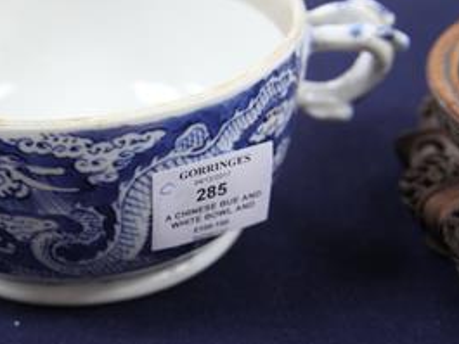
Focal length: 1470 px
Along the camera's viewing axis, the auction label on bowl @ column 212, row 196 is 22.2 inches out.
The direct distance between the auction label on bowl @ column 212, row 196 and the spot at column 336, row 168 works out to 5.9 inches.
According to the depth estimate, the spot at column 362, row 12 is 24.0 inches from the camera.
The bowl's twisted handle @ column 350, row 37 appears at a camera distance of 23.3 inches.
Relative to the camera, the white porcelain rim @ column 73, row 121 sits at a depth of 20.7 inches.
